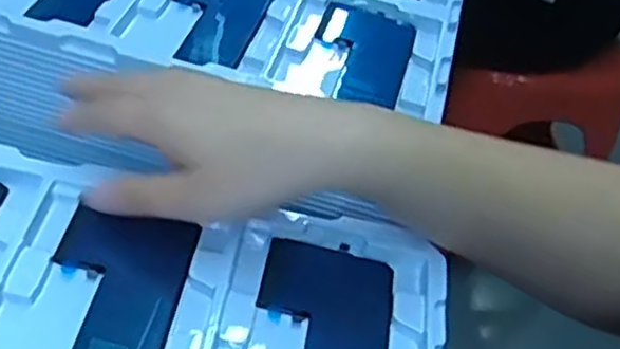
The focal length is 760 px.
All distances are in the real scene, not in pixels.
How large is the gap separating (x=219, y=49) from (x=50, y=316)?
0.713 feet

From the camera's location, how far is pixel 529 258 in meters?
0.395

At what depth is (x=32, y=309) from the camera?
1.125ft

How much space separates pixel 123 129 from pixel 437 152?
0.154 meters

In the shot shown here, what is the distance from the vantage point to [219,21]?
0.512 m

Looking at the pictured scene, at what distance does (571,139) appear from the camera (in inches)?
53.66

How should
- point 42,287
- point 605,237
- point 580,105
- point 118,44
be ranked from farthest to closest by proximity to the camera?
point 580,105, point 118,44, point 605,237, point 42,287

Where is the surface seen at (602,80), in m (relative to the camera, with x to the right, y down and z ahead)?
(0.437, -0.140, 1.175)

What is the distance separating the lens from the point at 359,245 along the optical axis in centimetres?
40.1

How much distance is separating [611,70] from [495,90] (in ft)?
0.548

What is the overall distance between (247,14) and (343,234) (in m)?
0.190

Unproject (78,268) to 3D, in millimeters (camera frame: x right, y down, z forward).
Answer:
(-114, 46, 364)

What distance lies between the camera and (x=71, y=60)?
45.7cm

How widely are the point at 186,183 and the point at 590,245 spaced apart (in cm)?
20.5

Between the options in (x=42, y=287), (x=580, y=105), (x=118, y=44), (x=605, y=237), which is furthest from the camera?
(x=580, y=105)

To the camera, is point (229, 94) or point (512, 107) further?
point (512, 107)

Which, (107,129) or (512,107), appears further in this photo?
(512,107)

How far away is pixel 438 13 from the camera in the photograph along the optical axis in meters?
0.553

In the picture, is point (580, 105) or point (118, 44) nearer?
point (118, 44)

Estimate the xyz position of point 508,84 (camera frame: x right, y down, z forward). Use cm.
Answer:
(30.4, -13.8, 119.4)

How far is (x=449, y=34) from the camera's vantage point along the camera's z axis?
0.530 meters

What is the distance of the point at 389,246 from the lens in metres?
0.400

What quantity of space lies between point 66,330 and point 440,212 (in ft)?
0.620
